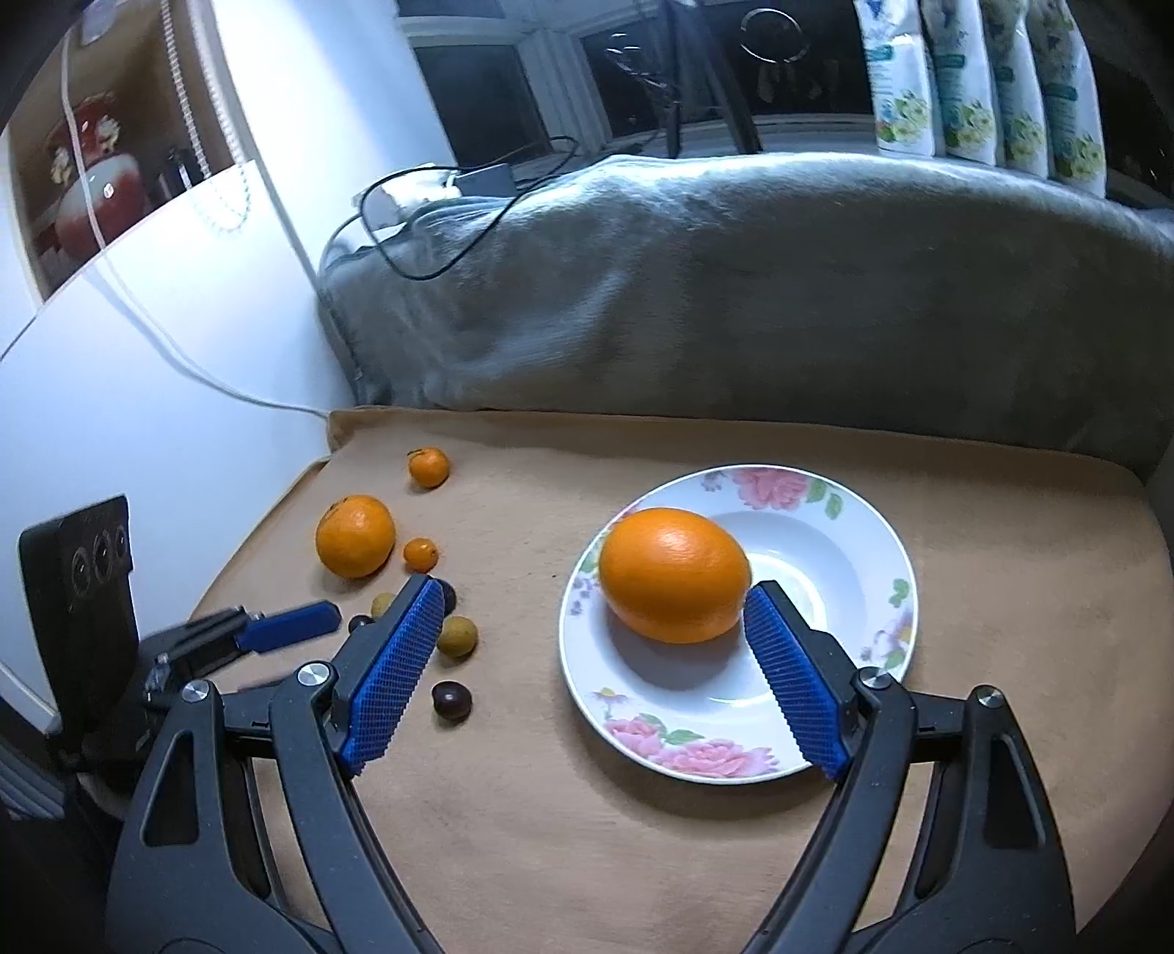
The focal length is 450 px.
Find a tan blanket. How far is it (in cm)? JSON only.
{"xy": [519, 833], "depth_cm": 16.2}
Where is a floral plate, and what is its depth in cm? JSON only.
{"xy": [695, 713], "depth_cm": 18.4}
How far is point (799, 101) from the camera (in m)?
0.635
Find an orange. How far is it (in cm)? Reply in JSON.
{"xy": [674, 574], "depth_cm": 18.7}
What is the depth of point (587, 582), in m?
0.239
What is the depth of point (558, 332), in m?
0.312
